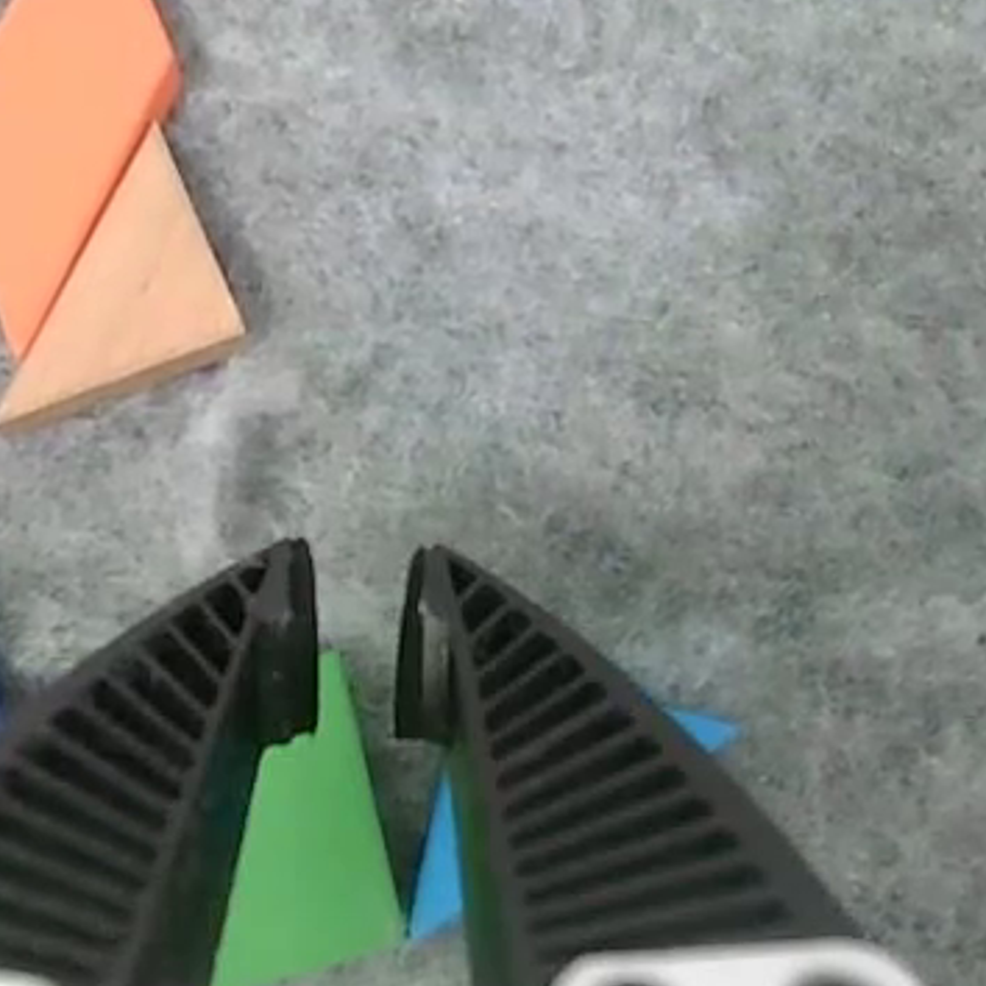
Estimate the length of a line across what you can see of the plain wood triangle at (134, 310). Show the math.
Real span ≈ 2.4 cm
Opposite edges: (71, 274), (221, 359)
Apparent span = √((221 − 71)² + (359 − 274)²) = 172 px
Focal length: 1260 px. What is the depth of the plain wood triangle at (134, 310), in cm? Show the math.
Depth = focal length × real span / apparent span = 1260 × 2.4 / 172 = 17.6 cm
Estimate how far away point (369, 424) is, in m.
0.180
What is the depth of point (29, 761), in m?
0.097
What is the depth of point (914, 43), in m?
0.201
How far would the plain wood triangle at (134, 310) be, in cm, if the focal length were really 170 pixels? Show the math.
Depth = focal length × real span / apparent span = 170 × 2.4 / 172 = 2.4 cm
